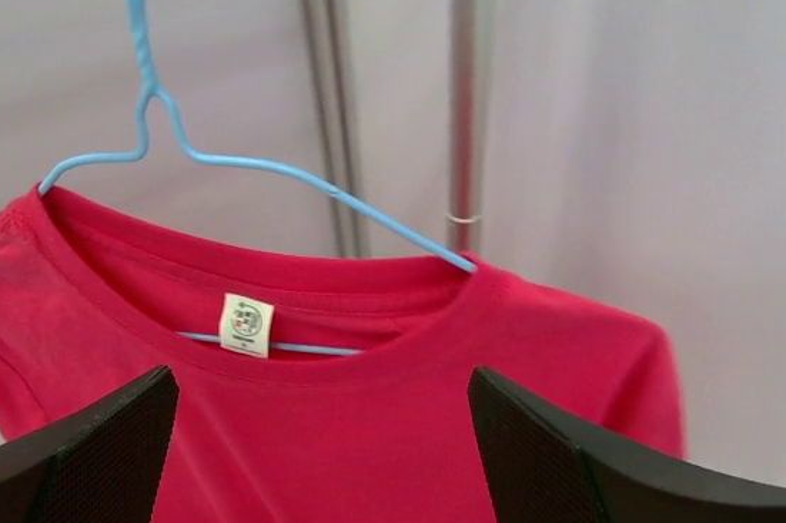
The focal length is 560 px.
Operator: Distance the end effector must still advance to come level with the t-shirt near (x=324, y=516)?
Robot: Roughly 4 centimeters
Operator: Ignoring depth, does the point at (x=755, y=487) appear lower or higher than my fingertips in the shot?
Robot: Lower
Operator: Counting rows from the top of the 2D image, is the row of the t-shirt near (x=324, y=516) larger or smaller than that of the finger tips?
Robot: Larger
